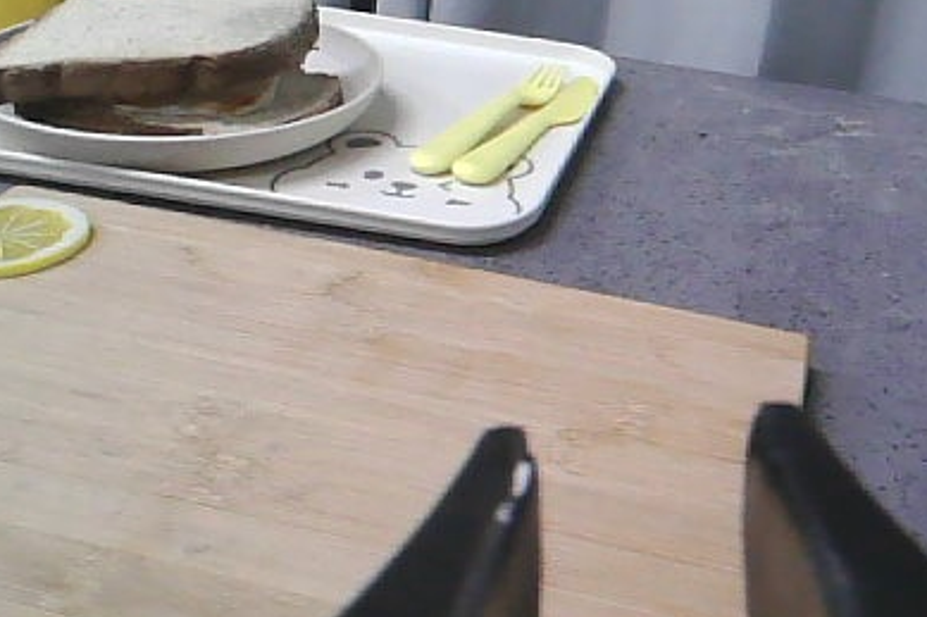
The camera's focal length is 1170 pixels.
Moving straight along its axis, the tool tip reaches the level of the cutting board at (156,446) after 20 centimetres.
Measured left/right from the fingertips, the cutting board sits 14 centimetres left.
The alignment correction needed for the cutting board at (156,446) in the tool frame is 14 centimetres left and 12 centimetres down.
